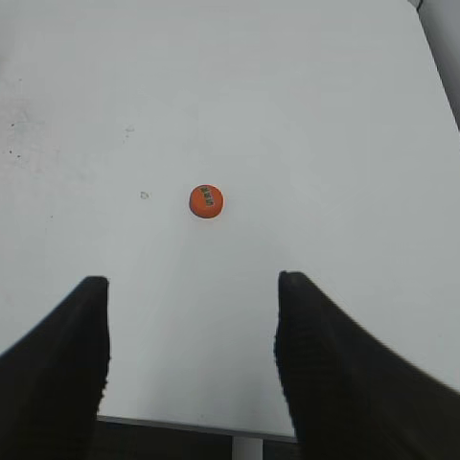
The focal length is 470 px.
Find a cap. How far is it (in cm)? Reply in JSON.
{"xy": [207, 200], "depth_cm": 40.1}
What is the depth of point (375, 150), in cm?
47.0
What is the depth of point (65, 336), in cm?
8.7
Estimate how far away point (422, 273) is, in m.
0.389
